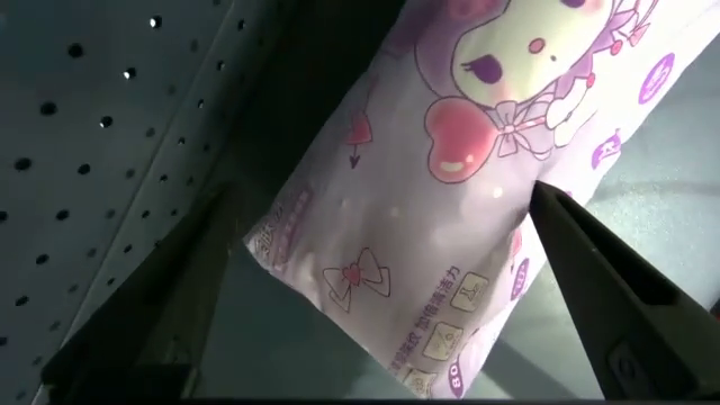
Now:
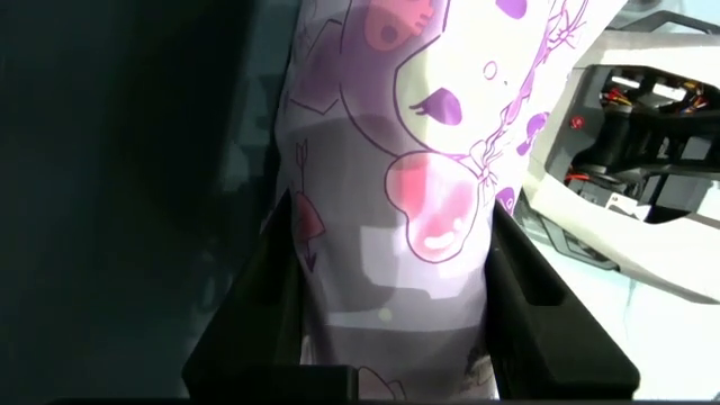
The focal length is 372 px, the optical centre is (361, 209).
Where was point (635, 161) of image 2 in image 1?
out of view
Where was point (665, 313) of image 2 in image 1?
out of view
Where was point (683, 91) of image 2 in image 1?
out of view
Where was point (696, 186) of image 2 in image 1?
out of view
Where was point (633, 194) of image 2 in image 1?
out of view
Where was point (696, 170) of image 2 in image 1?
out of view
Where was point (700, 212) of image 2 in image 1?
out of view
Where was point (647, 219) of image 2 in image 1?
out of view
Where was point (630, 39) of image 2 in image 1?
out of view
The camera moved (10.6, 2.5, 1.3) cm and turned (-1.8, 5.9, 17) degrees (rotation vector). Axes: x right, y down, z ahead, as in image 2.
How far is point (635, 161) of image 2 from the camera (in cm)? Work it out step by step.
Same point in image 1: out of view, so can't triangulate
Estimated depth: about 78.2 cm
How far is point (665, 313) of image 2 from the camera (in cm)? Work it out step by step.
Same point in image 1: out of view, so can't triangulate
Estimated depth: about 86.9 cm
